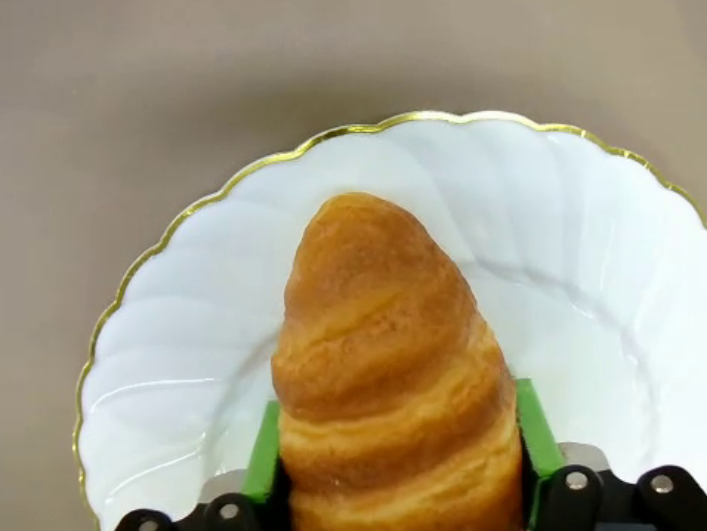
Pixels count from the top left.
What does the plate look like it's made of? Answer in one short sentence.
It looks like it's made of glazed ceramic or porcelain.
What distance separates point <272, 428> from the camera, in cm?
12.6 cm
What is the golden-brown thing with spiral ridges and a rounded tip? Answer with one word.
Croissant
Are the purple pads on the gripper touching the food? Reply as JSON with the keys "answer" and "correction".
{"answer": "yes", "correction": "The pads on the gripper are green, not purple."}
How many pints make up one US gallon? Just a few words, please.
Eight pints
